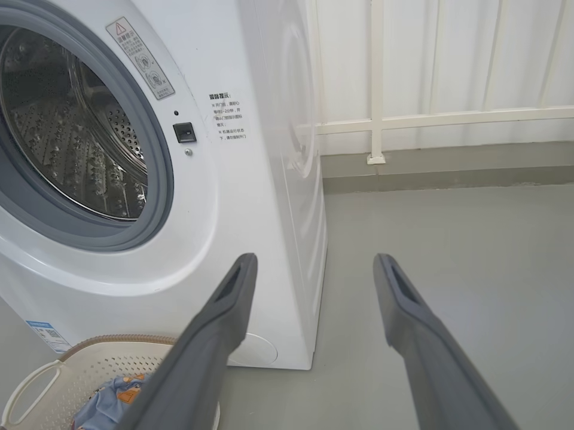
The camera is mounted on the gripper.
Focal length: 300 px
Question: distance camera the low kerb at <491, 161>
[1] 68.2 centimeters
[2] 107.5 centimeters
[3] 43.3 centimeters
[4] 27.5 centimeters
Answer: 2

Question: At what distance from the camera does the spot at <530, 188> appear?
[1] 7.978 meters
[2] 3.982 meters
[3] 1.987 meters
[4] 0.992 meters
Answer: 4

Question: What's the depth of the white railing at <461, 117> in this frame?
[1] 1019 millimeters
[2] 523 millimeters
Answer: 1

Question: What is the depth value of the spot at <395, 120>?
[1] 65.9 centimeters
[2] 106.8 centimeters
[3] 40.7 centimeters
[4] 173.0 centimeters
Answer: 2

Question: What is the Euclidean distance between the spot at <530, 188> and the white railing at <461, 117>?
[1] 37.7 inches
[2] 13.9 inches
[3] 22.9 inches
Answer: 2

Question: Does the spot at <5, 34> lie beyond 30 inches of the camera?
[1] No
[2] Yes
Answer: 1

